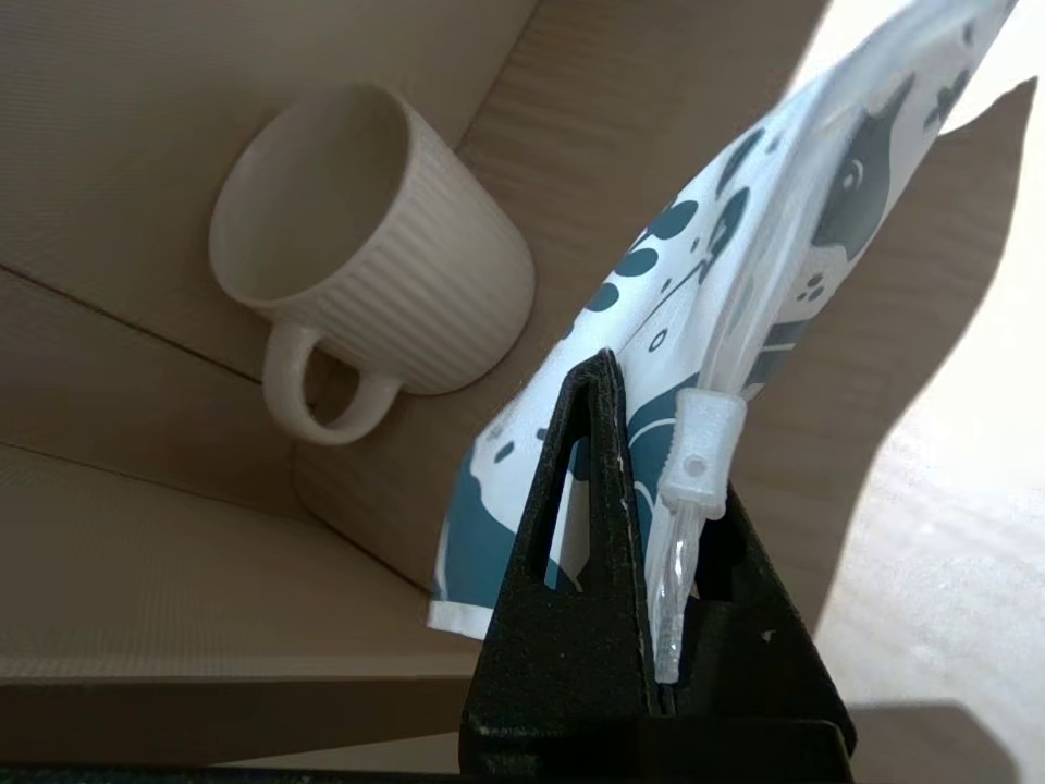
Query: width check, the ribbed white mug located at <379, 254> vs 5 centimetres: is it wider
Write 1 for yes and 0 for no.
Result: 1
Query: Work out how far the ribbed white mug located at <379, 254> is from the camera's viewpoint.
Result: About 22.4 centimetres
